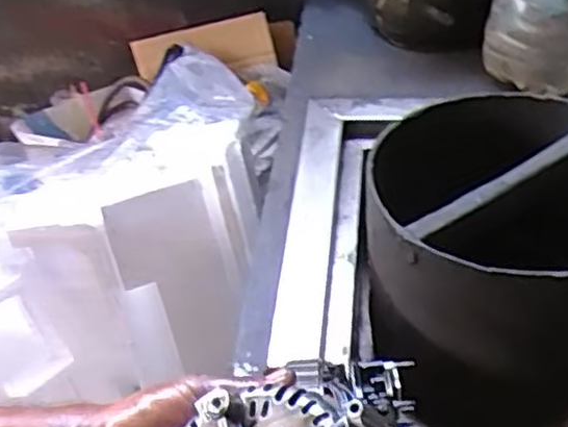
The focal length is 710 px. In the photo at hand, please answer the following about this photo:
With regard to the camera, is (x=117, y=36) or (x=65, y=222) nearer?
(x=65, y=222)

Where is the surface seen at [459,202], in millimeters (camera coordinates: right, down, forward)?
(175, -11, 698)

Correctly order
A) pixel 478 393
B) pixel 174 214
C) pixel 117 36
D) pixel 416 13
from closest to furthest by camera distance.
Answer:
1. pixel 478 393
2. pixel 416 13
3. pixel 174 214
4. pixel 117 36

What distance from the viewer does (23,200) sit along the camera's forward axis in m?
1.14

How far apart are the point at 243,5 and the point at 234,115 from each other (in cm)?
46.0

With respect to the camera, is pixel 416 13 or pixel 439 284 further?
pixel 416 13

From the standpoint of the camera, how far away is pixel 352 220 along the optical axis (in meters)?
0.86

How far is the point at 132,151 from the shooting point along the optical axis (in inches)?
42.66

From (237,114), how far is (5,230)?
1.342 feet

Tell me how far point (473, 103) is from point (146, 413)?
551mm

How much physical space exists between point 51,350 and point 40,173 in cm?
29.5

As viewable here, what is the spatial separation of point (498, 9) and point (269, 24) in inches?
28.53

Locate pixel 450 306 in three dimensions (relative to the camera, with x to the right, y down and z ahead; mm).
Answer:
(158, 88, 659)

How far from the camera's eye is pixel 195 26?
5.196 ft

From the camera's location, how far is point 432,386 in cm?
78.3

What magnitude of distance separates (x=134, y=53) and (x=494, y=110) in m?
1.05

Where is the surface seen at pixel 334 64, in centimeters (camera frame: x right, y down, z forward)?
(7.5, -22.1, 105.3)

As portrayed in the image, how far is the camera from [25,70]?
1.76 m

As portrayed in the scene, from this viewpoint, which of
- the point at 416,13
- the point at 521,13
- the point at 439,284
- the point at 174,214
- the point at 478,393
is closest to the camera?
the point at 439,284

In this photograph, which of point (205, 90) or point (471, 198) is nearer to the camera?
point (471, 198)

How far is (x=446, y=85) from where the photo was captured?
96.3cm

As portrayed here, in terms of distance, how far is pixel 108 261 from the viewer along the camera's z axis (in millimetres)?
1095

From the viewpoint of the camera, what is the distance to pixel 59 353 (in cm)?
119.1
